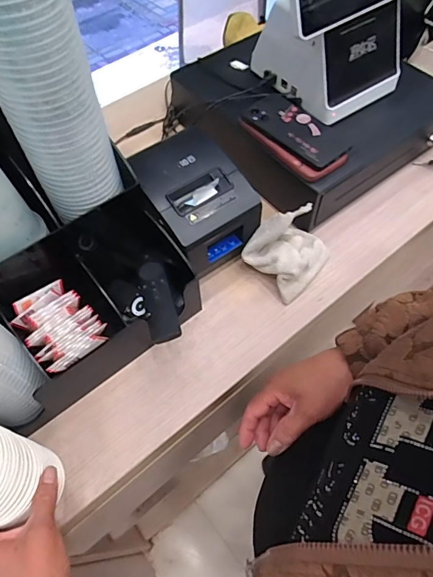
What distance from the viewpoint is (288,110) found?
62.9 centimetres

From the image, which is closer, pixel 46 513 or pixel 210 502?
pixel 46 513

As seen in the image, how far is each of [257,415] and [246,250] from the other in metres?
0.24

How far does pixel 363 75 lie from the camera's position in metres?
0.62

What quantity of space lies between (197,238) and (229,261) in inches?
4.57

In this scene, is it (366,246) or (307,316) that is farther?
(366,246)

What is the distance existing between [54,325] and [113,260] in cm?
17.6

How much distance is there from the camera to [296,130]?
602 millimetres

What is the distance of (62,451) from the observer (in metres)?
0.50

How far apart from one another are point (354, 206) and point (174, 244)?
0.33 meters

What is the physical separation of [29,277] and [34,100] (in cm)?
21.0

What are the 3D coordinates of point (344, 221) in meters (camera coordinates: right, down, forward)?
(0.206, -0.107, 0.669)

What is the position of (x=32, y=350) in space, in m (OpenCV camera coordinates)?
(-0.205, 0.069, 0.462)

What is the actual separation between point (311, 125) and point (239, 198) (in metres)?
0.17

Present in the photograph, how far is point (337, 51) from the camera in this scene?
575 millimetres

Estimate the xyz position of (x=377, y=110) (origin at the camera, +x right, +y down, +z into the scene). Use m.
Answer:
(0.249, -0.276, 0.645)

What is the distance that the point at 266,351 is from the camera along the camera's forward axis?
558mm

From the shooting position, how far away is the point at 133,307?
0.55 m

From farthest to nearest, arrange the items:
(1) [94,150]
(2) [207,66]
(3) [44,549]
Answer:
(2) [207,66]
(1) [94,150]
(3) [44,549]

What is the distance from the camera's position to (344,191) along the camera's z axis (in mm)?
617

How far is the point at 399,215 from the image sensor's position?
0.68 meters

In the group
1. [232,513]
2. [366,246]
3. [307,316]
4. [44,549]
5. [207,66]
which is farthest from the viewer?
[232,513]
